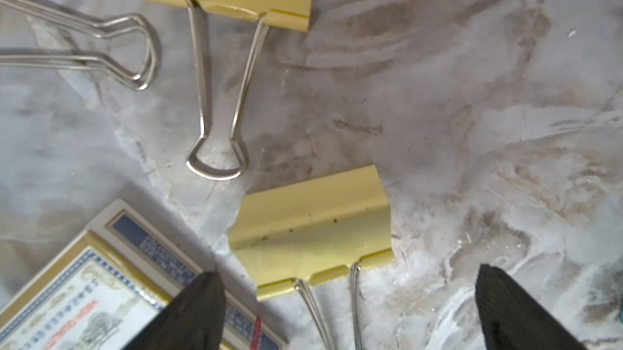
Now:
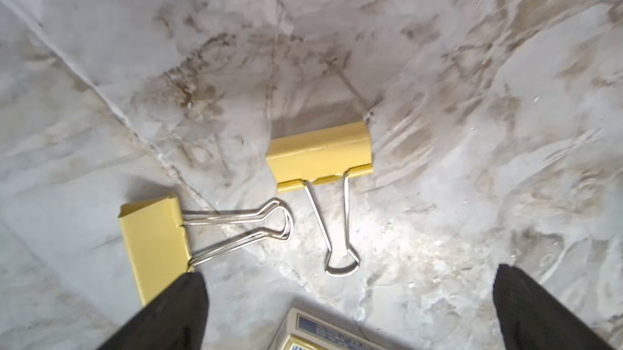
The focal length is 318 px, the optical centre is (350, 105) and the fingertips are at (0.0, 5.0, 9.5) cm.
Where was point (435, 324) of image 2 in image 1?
[325, 297]
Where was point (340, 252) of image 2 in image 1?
[221, 143]
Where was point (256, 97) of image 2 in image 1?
out of view
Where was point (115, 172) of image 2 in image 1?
out of view
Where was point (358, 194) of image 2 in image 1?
[275, 66]
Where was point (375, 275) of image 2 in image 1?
[261, 197]
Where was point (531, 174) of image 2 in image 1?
[524, 139]
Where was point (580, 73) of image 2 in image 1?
out of view
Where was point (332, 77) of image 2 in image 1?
out of view
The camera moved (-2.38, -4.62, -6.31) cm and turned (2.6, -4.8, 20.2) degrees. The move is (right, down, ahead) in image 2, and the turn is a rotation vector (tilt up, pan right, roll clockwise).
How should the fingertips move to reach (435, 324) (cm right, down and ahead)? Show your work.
Same point in image 1: (325, 297)
Lens distortion: small, but non-square pixels can throw off triangulation
Depth by eye ≈ 19.1 cm
Right of the camera ≈ 5.2 cm
Down from the camera ≈ 12.3 cm
Offset = (right, down, depth) − fingertips = (5.2, 12.3, 19.1) − (0.0, 5.0, 9.5) = (5.2, 7.3, 9.6) cm
Between the fingers? no
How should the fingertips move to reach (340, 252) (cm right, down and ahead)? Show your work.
Same point in image 1: (221, 143)
Lens distortion: small
Without the rotation = (221, 143) rotated by (-2.6, 4.8, -20.2) degrees = (272, 193)
Disparity in x = 272 − 340 = -68 px
Pixels from centre = 272 − 350 = -78 px
Depth = (focal length × move right − pixels from centre × move ahead) / disparity = (318 × (-2.38) − (-78) × (-6.31)) / (-68) = (-756.84 − 492.18) / (-68) = -1249.02 / (-68) = 18.4 cm
Right of the camera ≈ -0.5 cm
Down from the camera ≈ 8.0 cm
Offset = (right, down, depth) − fingertips = (-0.5, 8.0, 18.4) − (0.0, 5.0, 9.5) = (-0.5, 3.0, 8.9) cm
Between the fingers? no
